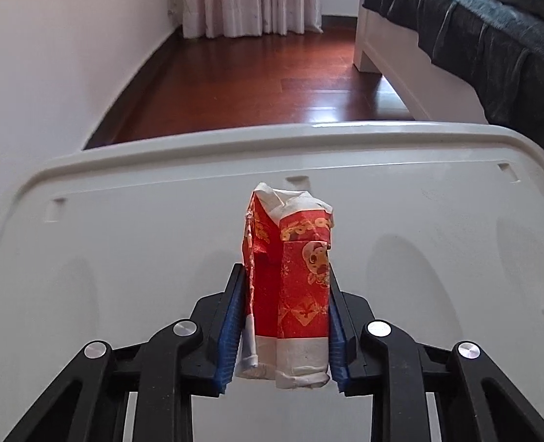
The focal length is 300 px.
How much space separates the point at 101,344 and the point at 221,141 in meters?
0.223

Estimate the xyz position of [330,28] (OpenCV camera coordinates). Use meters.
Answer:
(0.360, -1.204, 1.585)

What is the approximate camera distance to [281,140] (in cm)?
26.4

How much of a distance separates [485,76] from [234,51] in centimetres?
132.4

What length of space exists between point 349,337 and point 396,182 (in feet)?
0.623

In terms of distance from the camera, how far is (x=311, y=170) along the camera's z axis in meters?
0.247

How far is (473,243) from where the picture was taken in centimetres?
19.5

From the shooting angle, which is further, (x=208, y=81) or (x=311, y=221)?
(x=208, y=81)

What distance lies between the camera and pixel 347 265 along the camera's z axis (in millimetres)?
192

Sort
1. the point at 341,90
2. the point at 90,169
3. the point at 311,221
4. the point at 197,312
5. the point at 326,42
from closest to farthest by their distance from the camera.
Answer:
the point at 197,312
the point at 311,221
the point at 90,169
the point at 341,90
the point at 326,42

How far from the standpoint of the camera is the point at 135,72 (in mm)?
1056

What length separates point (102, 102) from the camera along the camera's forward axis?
0.833 metres

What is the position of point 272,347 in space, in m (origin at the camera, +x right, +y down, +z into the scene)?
(0.000, 0.042, 0.094)

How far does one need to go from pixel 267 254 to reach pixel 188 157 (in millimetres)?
183

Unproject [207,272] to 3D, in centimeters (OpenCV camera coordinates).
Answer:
(-4.2, 3.4, 19.2)

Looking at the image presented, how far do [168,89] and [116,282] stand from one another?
118.5 cm

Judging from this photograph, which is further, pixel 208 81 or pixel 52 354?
pixel 208 81

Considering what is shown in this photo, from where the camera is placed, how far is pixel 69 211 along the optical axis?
0.227 m

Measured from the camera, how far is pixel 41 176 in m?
0.254

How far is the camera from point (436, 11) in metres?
0.435

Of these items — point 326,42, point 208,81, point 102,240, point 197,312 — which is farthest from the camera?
point 326,42

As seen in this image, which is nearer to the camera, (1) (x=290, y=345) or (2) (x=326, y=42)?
(1) (x=290, y=345)
